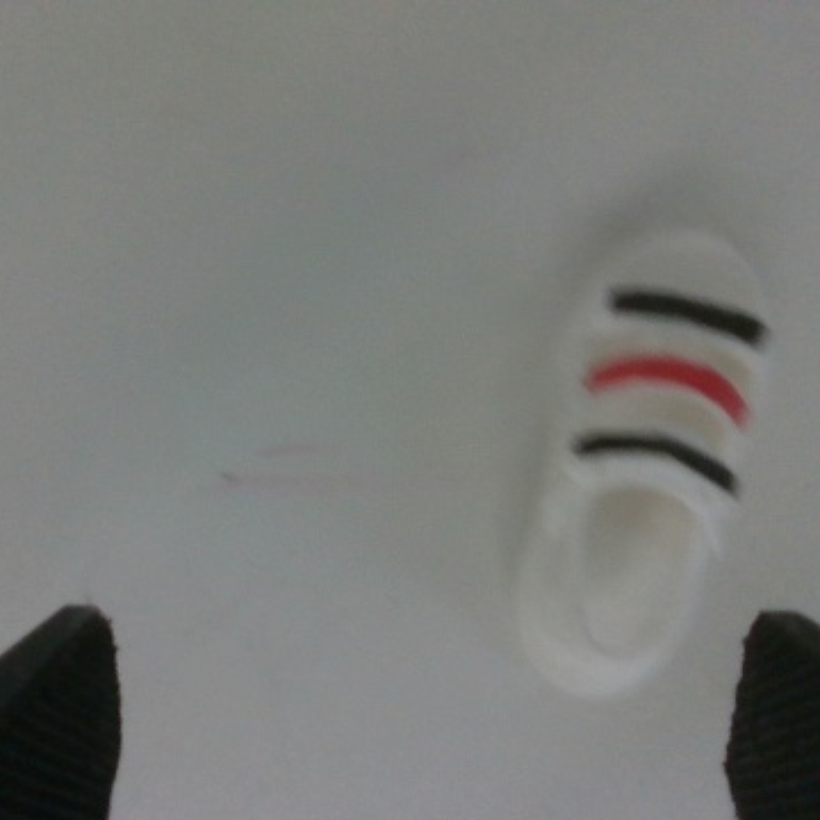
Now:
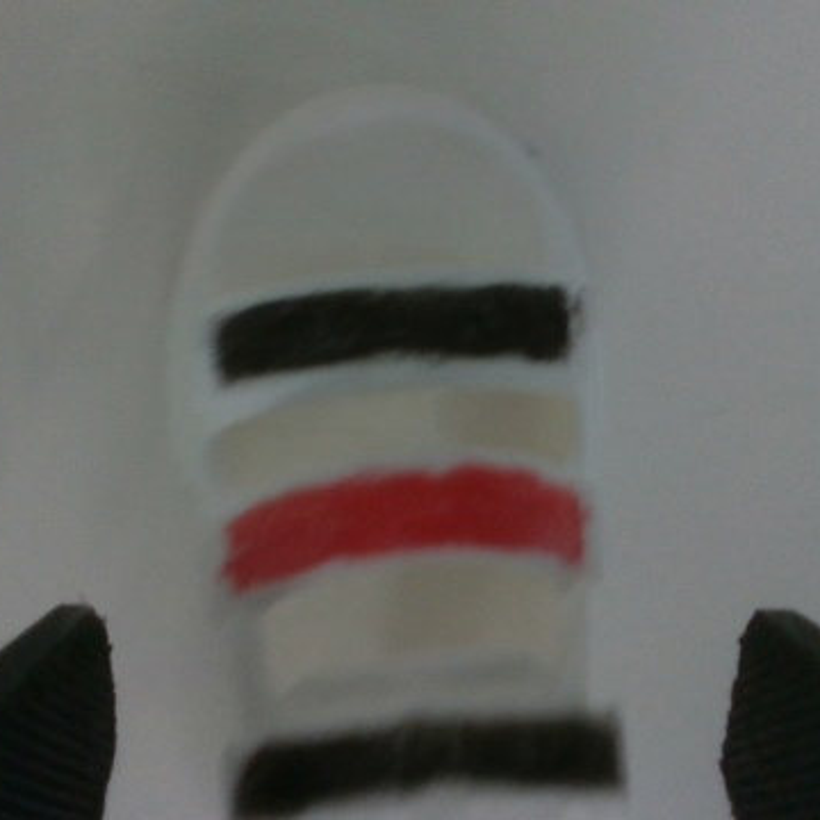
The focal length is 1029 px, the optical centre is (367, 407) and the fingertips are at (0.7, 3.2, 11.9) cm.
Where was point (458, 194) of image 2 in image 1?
[724, 275]
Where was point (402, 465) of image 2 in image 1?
[680, 358]
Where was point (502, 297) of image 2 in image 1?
[735, 315]
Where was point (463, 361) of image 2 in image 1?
[715, 330]
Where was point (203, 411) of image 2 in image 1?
[593, 322]
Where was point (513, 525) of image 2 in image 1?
[719, 398]
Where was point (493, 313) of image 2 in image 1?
[730, 319]
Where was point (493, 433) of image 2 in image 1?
[720, 360]
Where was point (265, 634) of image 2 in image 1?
[596, 411]
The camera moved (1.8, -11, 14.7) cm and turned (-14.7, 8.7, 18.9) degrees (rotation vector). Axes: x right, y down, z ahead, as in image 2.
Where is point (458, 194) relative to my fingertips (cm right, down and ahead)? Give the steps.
Match in image 1: (724, 275)
Lens distortion: small
With the camera's turn undone = (724, 275) rotated by (14.7, -8.7, -18.9) degrees = (472, -85)
Parallax in y = -85 - 194 = -279 px
Pixels from centre = -85 - 407 = -492 px
Depth = (focal length * move down - pixels from centre * move ahead) / parallax = (1029 * (-11) - (-492) * 14.7) / (-279) = (-11319 - (-7232.4)) / (-279) = -4086.6 / (-279) = 14.6 cm
Right of the camera = (x - centre x) * depth / focal length = (458 - 367) * 14.6 / 1029 = 1.3 cm
Down from the camera = (y - centre y) * depth / focal length = (194 - 407) * 14.6 / 1029 = -3.0 cm
Offset = (right, down, depth) - fingertips = (1.3, -3.0, 14.6) - (0.7, 3.2, 11.9) = (0.6, -6.2, 2.7) cm
Between the fingers? no
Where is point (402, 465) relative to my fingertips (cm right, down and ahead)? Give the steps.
Match in image 1: (680, 358)
Lens distortion: small
With the camera's turn undone = (680, 358) rotated by (14.7, -8.7, -18.9) degrees = (453, 17)
Parallax in y = 17 - 465 = -448 px
Pixels from centre = 17 - 407 = -390 px
Depth = (focal length * move down - pixels from centre * move ahead) / parallax = (1029 * (-11) - (-390) * 14.7) / (-448) = (-11319 - (-5733)) / (-448) = -5586 / (-448) = 12.5 cm
Right of the camera = (x - centre x) * depth / focal length = (402 - 367) * 12.5 / 1029 = 0.4 cm
Down from the camera = (y - centre y) * depth / focal length = (465 - 407) * 12.5 / 1029 = 0.7 cm
Offset = (right, down, depth) - fingertips = (0.4, 0.7, 12.5) - (0.7, 3.2, 11.9) = (-0.3, -2.5, 0.6) cm
Between the fingers? no
